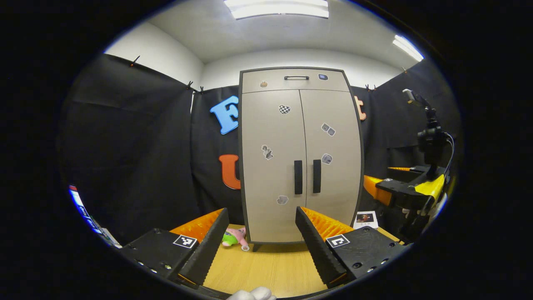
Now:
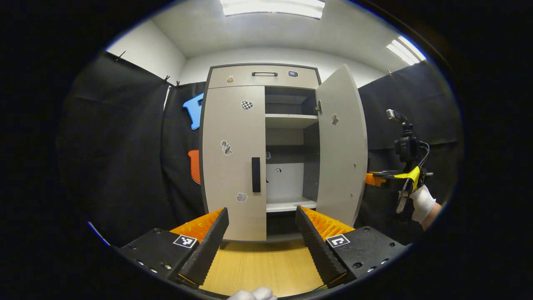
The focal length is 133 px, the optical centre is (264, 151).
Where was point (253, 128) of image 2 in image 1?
[293, 132]
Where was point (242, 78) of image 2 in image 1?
[275, 82]
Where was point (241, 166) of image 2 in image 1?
[283, 170]
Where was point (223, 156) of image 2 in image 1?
[265, 160]
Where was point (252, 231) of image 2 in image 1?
[285, 232]
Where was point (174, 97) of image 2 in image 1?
[199, 103]
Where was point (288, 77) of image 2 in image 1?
[319, 80]
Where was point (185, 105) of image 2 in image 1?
[212, 110]
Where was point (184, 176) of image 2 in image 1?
[215, 181]
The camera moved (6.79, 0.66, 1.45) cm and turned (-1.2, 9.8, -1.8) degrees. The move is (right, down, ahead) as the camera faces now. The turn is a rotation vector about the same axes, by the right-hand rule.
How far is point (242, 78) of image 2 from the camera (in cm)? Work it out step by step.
Same point in image 1: (275, 82)
Lens distortion: too large to triangulate
Estimated depth ≈ 49.2 cm
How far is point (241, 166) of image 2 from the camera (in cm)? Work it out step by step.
Same point in image 1: (283, 170)
Lens distortion: small
With the camera's turn undone = (283, 170) rotated by (1.2, -9.8, 1.8) degrees = (260, 167)
Disparity in x = 260 - 241 = 19 px
Pixels from centre = 260 - 264 = -4 px
Depth = (focal length · move right - pixels from centre · move ahead) / disparity = (133 · 6.79 - (-4) · 1.45) / 19 = (903.07 - (-5.8)) / 19 = 908.87 / 19 = 47.8 cm
